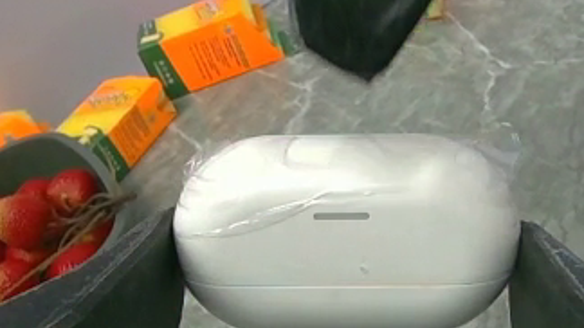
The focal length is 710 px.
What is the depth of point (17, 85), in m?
0.722
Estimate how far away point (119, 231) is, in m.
0.488
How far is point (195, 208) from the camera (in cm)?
12.9
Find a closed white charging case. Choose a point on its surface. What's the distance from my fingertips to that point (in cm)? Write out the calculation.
Where the fingertips would meet: at (355, 236), depth ≈ 14.9 cm
Closed white charging case: at (345, 233), depth ≈ 12.7 cm
Forward = object depth - fingertip depth = 12.7 - 14.9 = -2.2 cm
Right of the fingertips ≈ -0.1 cm
Down from the fingertips ≈ -0.3 cm
Total distance = √(forward² + right² + down²) = √((-2.2)² + (-0.1)² + (-0.3)²) = 2.2 cm
